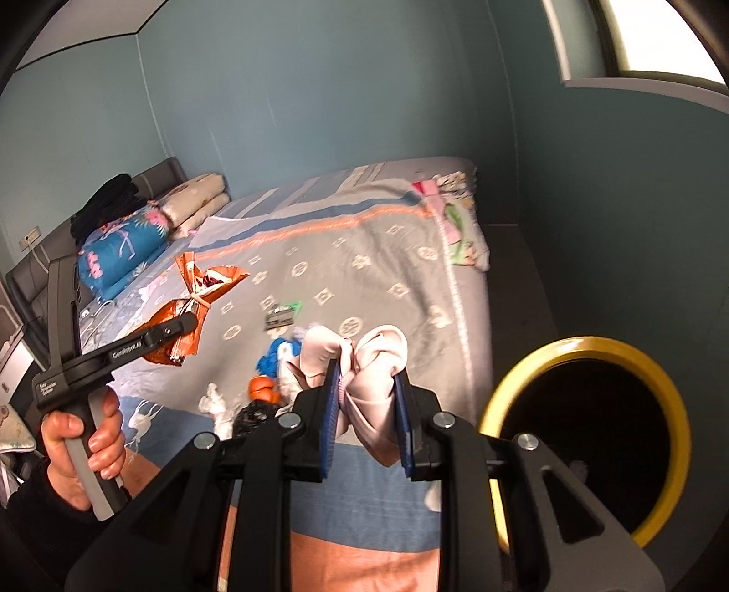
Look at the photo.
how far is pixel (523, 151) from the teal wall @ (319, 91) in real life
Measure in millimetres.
Around 1235 mm
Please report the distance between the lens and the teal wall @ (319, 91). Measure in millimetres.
Around 1370 mm
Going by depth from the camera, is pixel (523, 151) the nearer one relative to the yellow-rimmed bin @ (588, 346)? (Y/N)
N
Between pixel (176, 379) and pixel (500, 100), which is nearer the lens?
Pixel (176, 379)
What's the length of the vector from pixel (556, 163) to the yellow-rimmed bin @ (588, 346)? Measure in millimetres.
Around 834 mm
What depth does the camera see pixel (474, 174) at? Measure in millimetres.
Around 1345 mm
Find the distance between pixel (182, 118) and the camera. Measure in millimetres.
Around 1615 mm
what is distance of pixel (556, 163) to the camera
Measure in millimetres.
Around 749 mm
